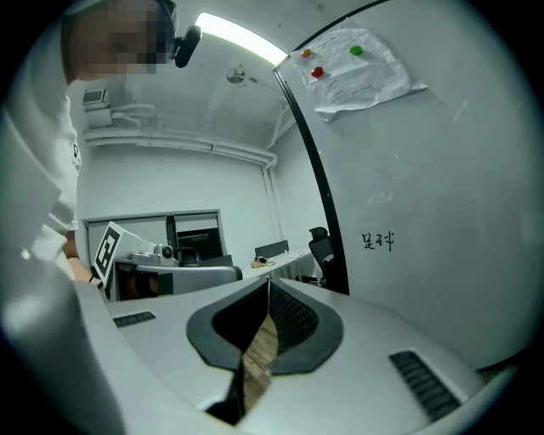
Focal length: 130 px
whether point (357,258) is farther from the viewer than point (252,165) no
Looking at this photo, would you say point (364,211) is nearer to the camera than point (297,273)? yes
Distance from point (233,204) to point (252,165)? 106cm
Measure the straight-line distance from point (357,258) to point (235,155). 253cm
